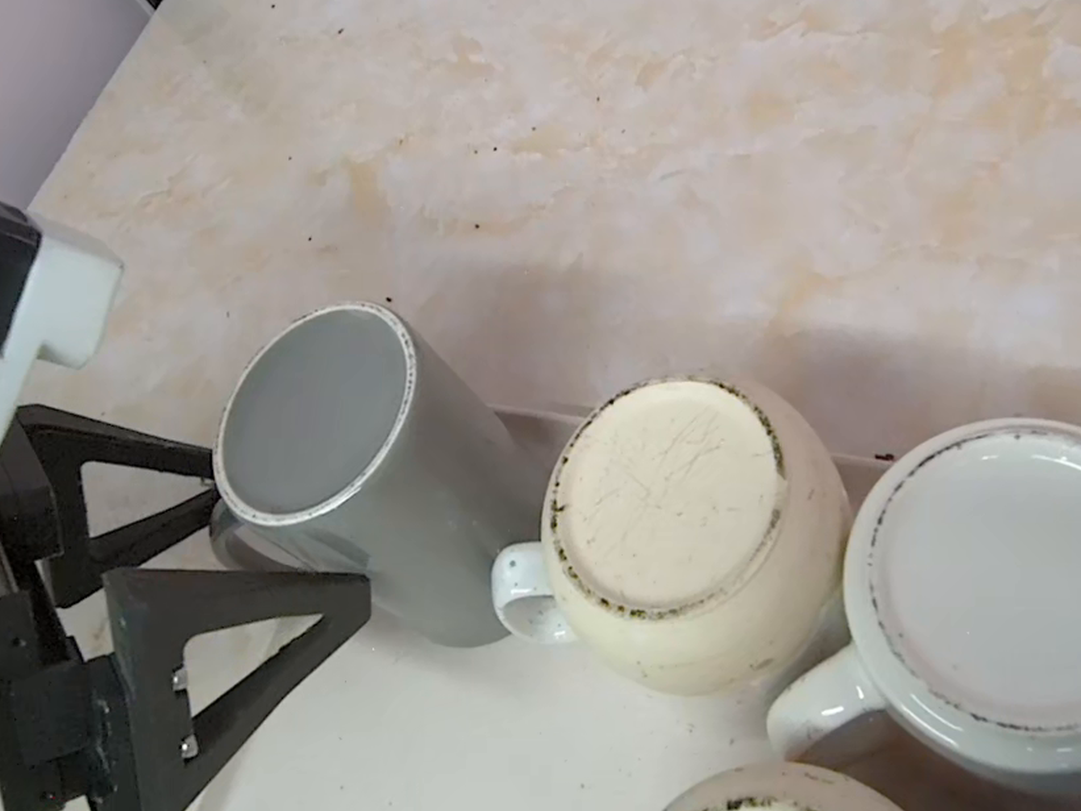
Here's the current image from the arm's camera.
To shift a digital zoom from framing the cream ceramic mug located at x=682, y=560 to framing the grey cylindrical mug located at x=375, y=478, which horizontal direction must the view pan in the image, right or left?
=> left
Suppose a bug flipped the camera feed horizontally. Would the cream ceramic mug located at x=682, y=560 then show up to the left or right of the grey cylindrical mug located at x=375, y=478?
=> left
